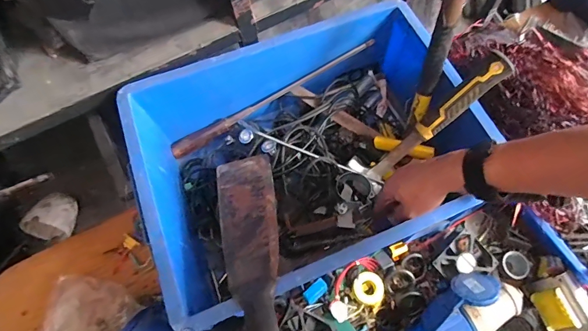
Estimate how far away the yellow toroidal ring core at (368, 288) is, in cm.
57.3
